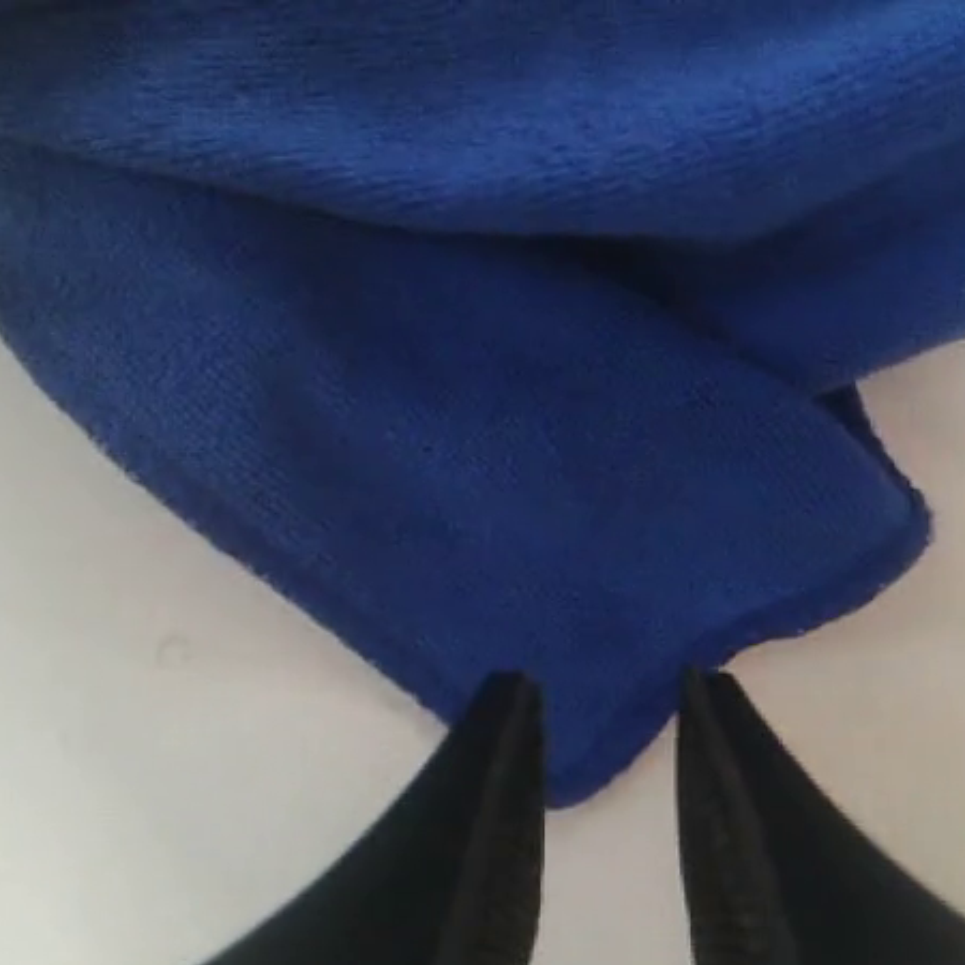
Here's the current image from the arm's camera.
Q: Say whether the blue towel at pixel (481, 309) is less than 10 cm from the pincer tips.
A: Yep.
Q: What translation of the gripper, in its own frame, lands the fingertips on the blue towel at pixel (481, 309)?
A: Left: 1.7 cm, up: 4.2 cm and forward: 3.7 cm.
